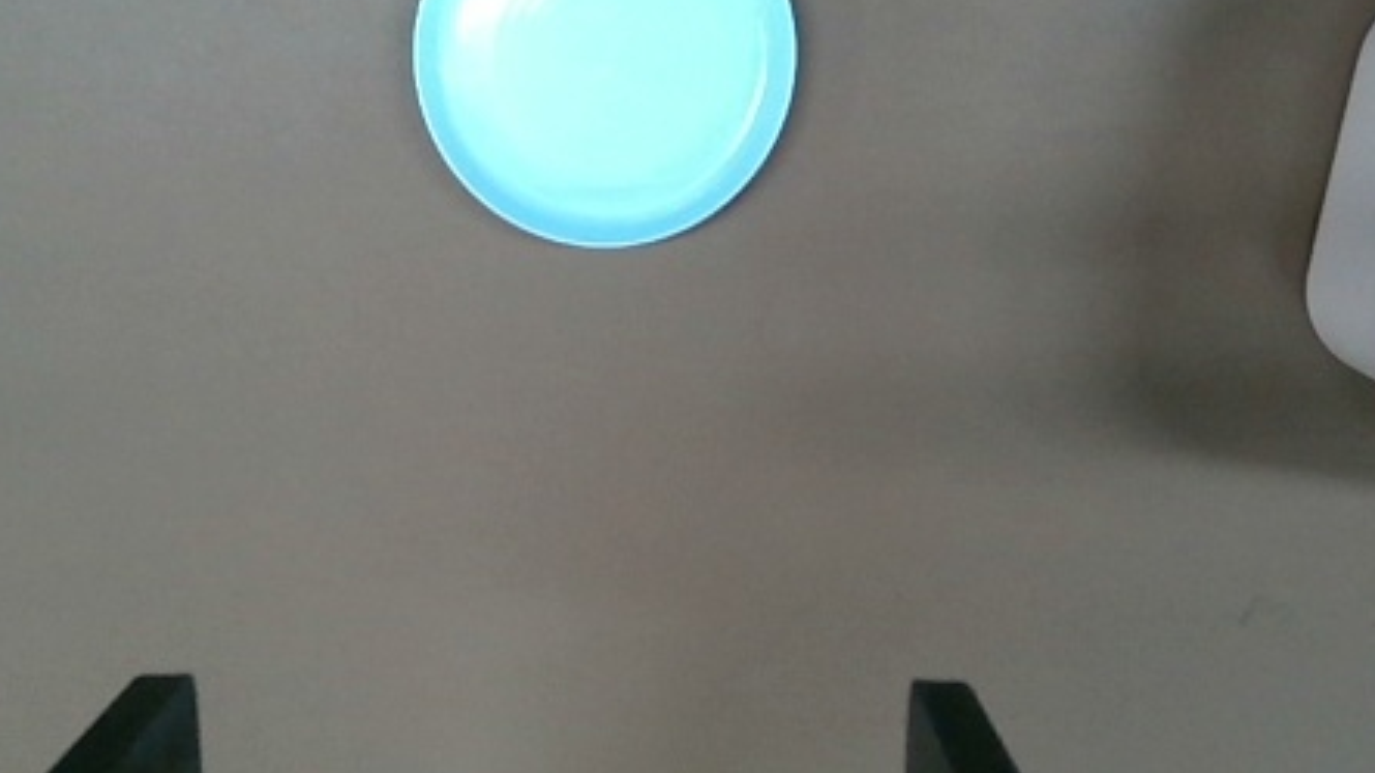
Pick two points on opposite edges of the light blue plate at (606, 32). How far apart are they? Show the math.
Real span ≈ 18.4 cm
Edges: (417, 54), (796, 54)
Span in the image = 796 - 417 = 379 px
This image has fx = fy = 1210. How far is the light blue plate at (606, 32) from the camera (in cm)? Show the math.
Depth = focal length * real span / span in the image = 1210 * 18.4 / 379 = 58.7 cm
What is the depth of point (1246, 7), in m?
0.58
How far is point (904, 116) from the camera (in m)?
0.60
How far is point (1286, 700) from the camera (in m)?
0.65
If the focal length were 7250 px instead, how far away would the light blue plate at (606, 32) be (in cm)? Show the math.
Depth = focal length * real span / span in the image = 7250 * 18.4 / 379 = 352.0 cm
